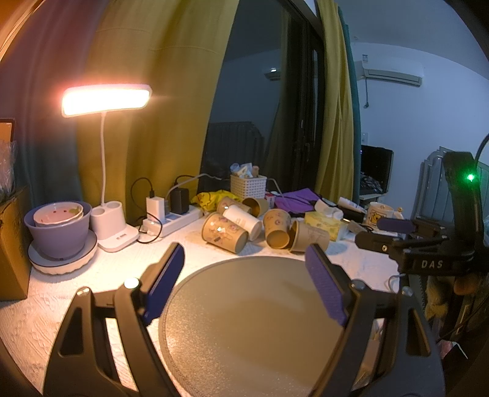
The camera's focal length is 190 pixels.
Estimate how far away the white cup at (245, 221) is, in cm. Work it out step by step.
True span ~ 10.1 cm
Opposite edges: (229, 206), (259, 234)
Apparent span = sqrt((259 - 229)**2 + (234 - 206)**2) = 41 px
Depth = focal length * true span / apparent span = 190 * 10.1 / 41 = 46.8 cm
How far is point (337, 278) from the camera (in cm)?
7.7
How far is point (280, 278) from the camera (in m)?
0.302
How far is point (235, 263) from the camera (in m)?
0.341
